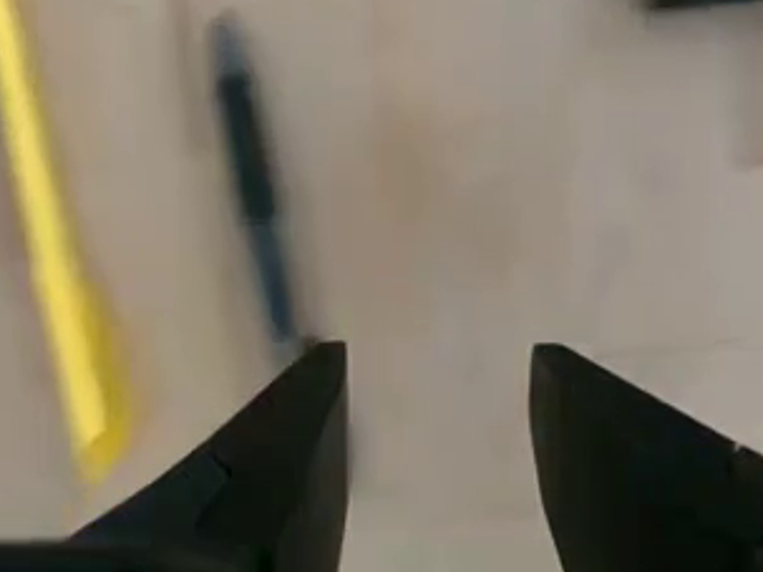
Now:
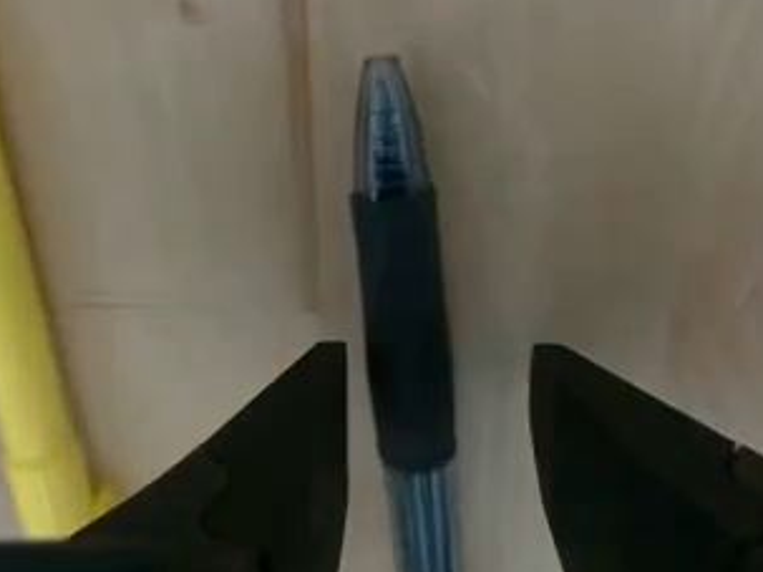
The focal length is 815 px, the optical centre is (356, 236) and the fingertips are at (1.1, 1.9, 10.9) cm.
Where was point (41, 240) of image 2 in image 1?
[55, 134]
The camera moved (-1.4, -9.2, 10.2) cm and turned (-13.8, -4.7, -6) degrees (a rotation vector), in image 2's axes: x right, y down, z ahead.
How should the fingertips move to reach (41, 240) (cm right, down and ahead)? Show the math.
In image 1: (55, 134)
Lens distortion: small
Without the rotation = (55, 134) rotated by (13.8, 4.7, 6) degrees = (135, -99)
Disparity in y = -99 - 240 = -339 px
Pixels from centre = -99 - 236 = -335 px
Depth = (focal length * move down - pixels from centre * move ahead) / disparity = (815 * (-9.2) - (-335) * 10.2) / (-339) = (-7498 - (-3417)) / (-339) = -4081 / (-339) = 12.0 cm
Right of the camera = (x - centre x) * depth / focal length = (41 - 356) * 12.0 / 815 = -4.6 cm
Down from the camera = (y - centre y) * depth / focal length = (240 - 236) * 12.0 / 815 = 0.1 cm
From the fingertips = (right, down, depth) - fingertips = (-4.6, 0.1, 12.0) - (1.1, 1.9, 10.9) = (-5.7, -1.8, 1.1) cm
Would the fingertips close on that exact spot? no
